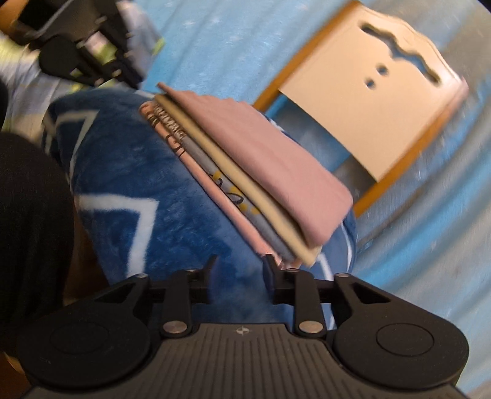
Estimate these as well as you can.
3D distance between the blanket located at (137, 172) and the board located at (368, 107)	49.2cm.
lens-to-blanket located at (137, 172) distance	19.2cm.
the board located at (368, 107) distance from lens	43.2cm.
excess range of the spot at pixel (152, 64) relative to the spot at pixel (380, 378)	50.5cm.
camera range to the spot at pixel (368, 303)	7.1cm.
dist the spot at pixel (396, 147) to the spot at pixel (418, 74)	19.9cm.
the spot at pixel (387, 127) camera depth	43.2cm.
